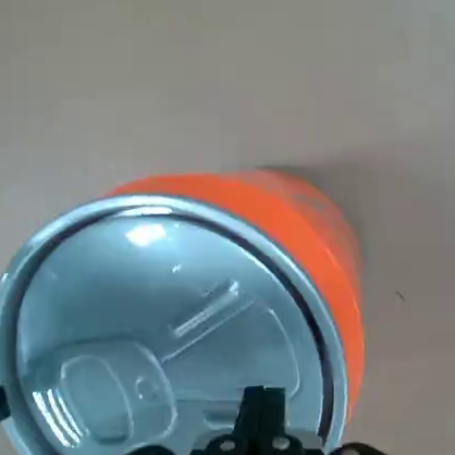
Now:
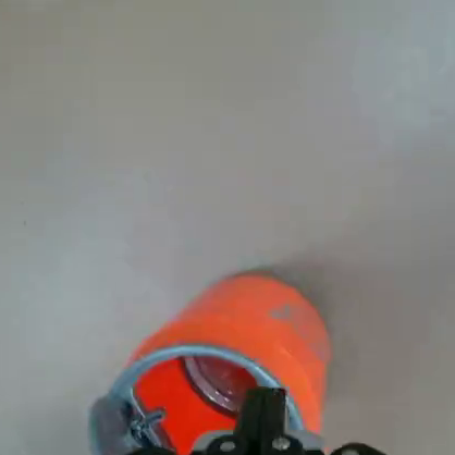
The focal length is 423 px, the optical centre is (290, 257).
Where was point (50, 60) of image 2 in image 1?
out of view
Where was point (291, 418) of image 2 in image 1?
[327, 351]
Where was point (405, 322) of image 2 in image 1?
out of view
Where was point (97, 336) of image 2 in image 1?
hidden
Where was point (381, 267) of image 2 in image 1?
[452, 179]
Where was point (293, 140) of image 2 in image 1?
out of view
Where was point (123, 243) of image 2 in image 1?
[94, 112]
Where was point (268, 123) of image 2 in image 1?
out of view
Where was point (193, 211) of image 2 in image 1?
[195, 74]
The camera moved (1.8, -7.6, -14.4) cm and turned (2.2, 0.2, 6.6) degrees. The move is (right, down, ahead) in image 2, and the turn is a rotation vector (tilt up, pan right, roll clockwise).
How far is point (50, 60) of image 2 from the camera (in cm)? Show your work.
Match in image 1: out of view, so can't triangulate
Depth ~ 49.4 cm
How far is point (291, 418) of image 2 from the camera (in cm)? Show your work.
Match in image 1: (327, 351)
Lens distortion: small
Corrected for the turn = (327, 351) rotated by (-2.2, -0.2, -6.6) degrees = (337, 363)
Parallax in y = 363 - 418 = -55 px
Pixels from centre = 363 - 257 = 106 px
Depth = (focal length * move down - pixels from centre * move ahead) / parallax = (423 * (-7.6) - 106 * (-14.4)) / (-55) = (-3214.8 - (-1526.4)) / (-55) = -1688.4 / (-55) = 30.7 cm
